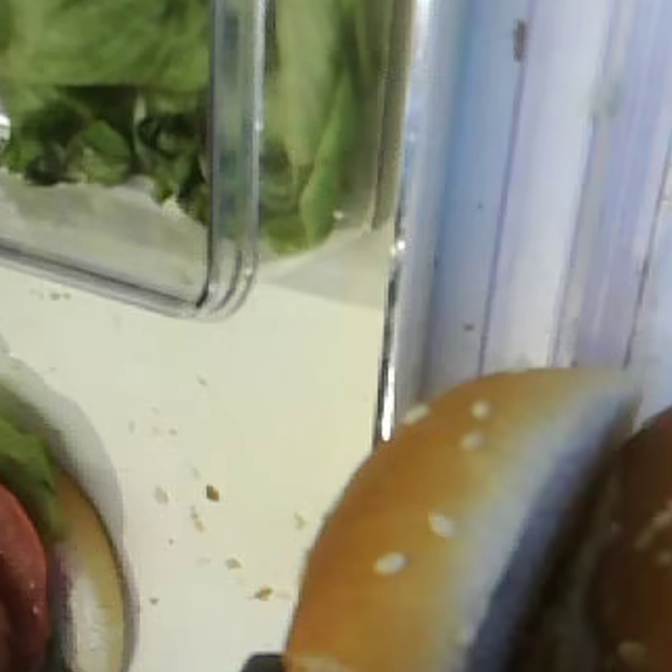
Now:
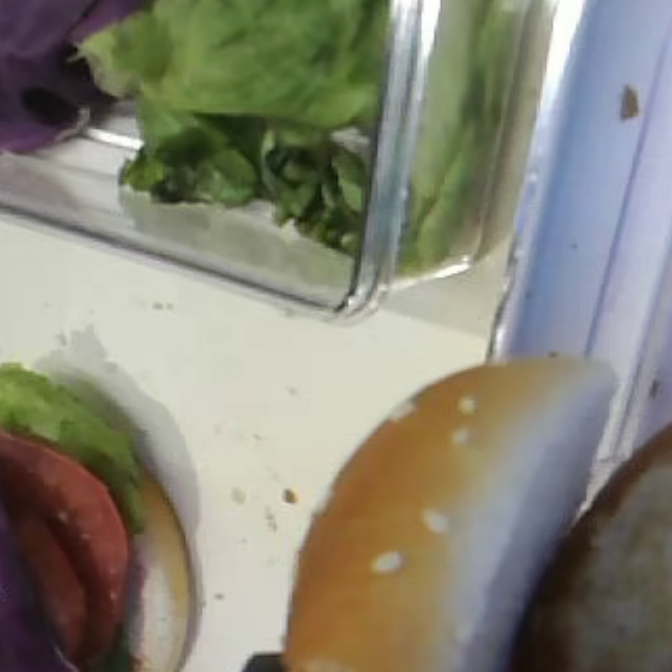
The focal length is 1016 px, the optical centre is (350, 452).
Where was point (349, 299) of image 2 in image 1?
[210, 292]
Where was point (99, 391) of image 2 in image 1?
[8, 389]
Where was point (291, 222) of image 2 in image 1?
[171, 198]
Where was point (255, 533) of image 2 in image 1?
[182, 533]
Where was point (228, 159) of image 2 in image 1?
[98, 133]
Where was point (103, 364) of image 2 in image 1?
[8, 361]
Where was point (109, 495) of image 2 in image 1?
[19, 505]
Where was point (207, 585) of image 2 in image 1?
[140, 589]
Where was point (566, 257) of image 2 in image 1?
[471, 219]
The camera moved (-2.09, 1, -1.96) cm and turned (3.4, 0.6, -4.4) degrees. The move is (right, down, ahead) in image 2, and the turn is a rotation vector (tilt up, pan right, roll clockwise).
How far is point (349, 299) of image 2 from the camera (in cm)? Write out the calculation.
Same point in image 1: (210, 292)
Lens distortion: small
With the camera's turn undone = (210, 292) rotated by (-3.4, -0.6, 4.4) degrees = (211, 342)
Parallax in x = 211 - 349 = -138 px
Pixels from centre = 211 - 350 = -139 px
Depth = (focal length * move right - pixels from centre * move ahead) / parallax = (1016 * (-2.09) - (-139) * (-1.96)) / (-138) = (-2123.44 - 272.44) / (-138) = -2395.88 / (-138) = 17.4 cm
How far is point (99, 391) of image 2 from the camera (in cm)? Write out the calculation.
Same point in image 1: (8, 389)
Lens distortion: small
With the camera's turn undone = (8, 389) rotated by (-3.4, -0.6, 4.4) degrees = (1, 423)
Parallax in x = 1 - 99 = -98 px
Pixels from centre = 1 - 350 = -349 px
Depth = (focal length * move right - pixels from centre * move ahead) / parallax = (1016 * (-2.09) - (-349) * (-1.96)) / (-98) = (-2123.44 - 684.04) / (-98) = -2807.48 / (-98) = 28.6 cm
